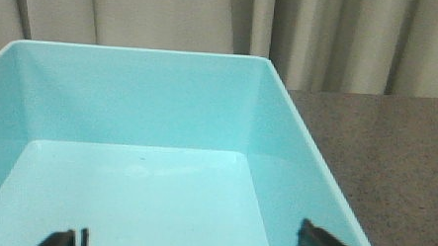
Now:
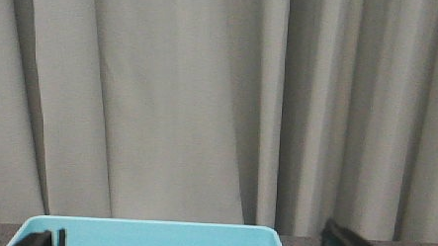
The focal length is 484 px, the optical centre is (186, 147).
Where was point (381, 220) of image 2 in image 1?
[374, 74]
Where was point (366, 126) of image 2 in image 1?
out of view
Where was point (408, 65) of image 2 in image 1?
out of view
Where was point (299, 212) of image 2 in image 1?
[291, 66]
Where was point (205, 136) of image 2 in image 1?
out of view
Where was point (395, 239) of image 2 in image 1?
[386, 95]
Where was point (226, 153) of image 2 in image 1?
out of view
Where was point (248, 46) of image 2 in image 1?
out of view
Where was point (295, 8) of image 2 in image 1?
out of view
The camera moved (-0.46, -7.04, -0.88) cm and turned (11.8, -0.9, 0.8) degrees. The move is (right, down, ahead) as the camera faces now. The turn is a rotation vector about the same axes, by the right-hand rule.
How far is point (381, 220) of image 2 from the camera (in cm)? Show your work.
In image 1: (374, 74)
Lens distortion: small
Without the rotation = (374, 74) rotated by (-11.8, 0.9, -0.8) degrees = (381, 171)
Shift in y = 171 − 220 = -49 px
Pixels from centre = 171 − 147 = 24 px
Depth = (focal length × move down − pixels from centre × move ahead) / shift = (484 × (-7.04) − 24 × (-0.88)) / (-49) = (-3407.36 − (-21.12)) / (-49) = -3386.24 / (-49) = 69.1 cm
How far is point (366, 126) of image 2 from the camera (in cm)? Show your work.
In image 1: out of view, so can't triangulate
Depth ≈ 68.7 cm
